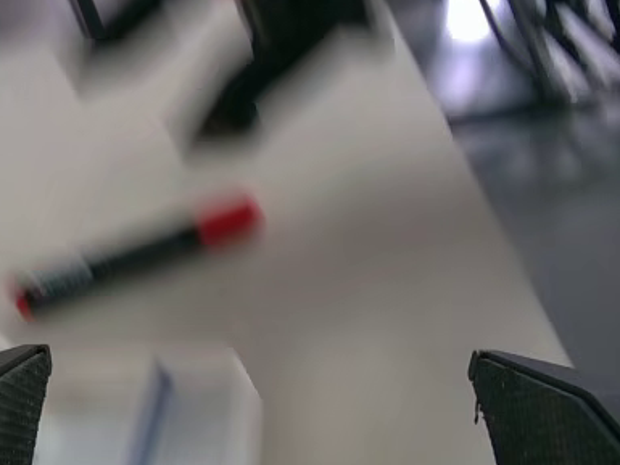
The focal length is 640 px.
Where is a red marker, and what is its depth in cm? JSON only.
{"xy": [229, 221], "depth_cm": 30.9}
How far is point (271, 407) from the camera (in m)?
0.237
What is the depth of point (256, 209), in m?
0.312
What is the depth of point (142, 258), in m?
0.307
